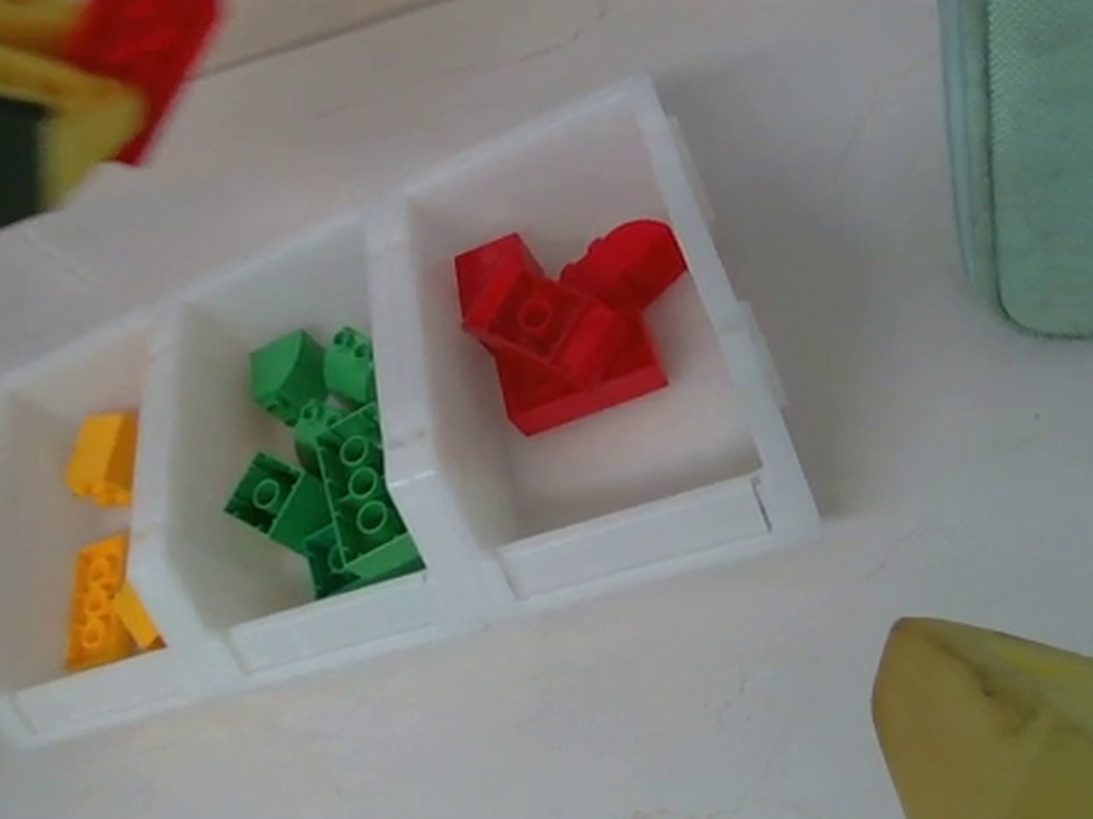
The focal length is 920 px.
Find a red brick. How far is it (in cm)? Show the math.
Pixel: (151, 24)
Opposite edges: (76, 28), (192, 75)
Apparent size = sqrt((192 - 76)^2 + (75 - 28)^2) = 125 px
Actual size ≈ 3.2 cm
Distance = focal length * actual size / apparent size = 920 * 3.2 / 125 = 23.6 cm
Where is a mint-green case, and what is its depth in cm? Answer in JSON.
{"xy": [1057, 33], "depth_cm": 19.2}
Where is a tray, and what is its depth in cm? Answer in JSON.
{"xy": [639, 530], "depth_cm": 30.5}
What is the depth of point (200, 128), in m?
0.652
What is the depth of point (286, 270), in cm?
42.0
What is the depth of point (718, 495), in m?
0.297
